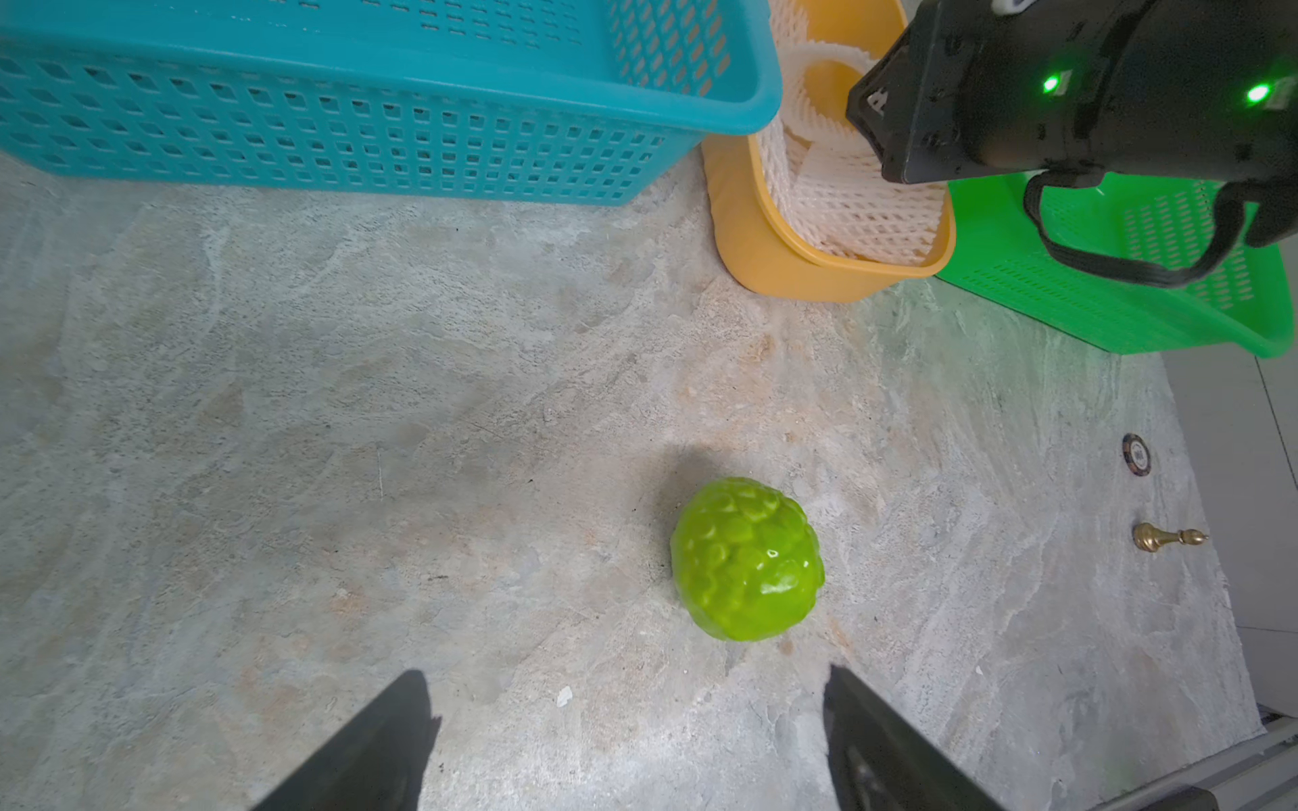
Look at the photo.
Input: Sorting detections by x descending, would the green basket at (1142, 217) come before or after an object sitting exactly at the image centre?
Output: before
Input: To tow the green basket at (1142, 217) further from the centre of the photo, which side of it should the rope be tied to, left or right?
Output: right
